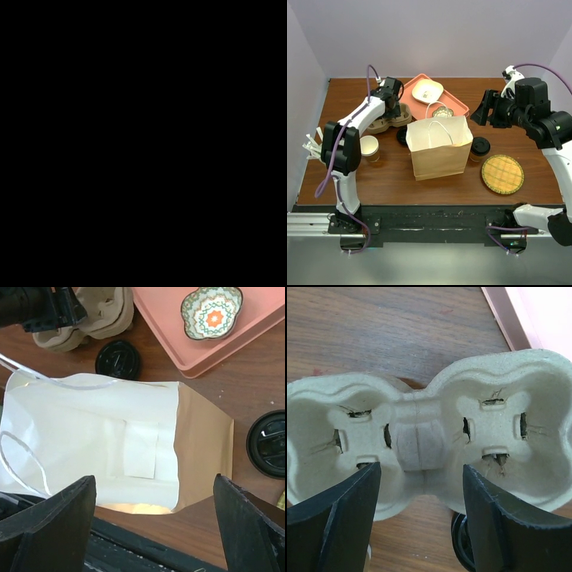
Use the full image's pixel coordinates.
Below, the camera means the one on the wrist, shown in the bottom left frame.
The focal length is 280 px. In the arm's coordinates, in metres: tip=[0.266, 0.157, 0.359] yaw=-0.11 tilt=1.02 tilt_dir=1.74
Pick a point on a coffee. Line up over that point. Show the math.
Coffee: pixel (283, 443)
Where the gripper would land: (243, 470)
Error right in the picture: about 0.063 m
Error up in the picture: about 0.034 m
Picture right, in the arm's axes = (cos(yaw), sin(yaw)) = (cos(-0.11), sin(-0.11)) = (0.994, -0.110)
Picture up, in the arm's axes = (-sin(yaw), cos(yaw)) = (0.110, 0.994)
Move = error right * picture right + error up * picture up = 0.063 * (0.994, -0.110) + 0.034 * (0.110, 0.994) = (0.066, 0.027) m
Goal = tip + move = (0.266, 0.157) + (0.066, 0.027) = (0.332, 0.184) m
Length of the move = sqrt(0.066^2 + 0.027^2) = 0.071 m
Lined up before moving (within 0.02 m)? 0.071 >= 0.02, so no
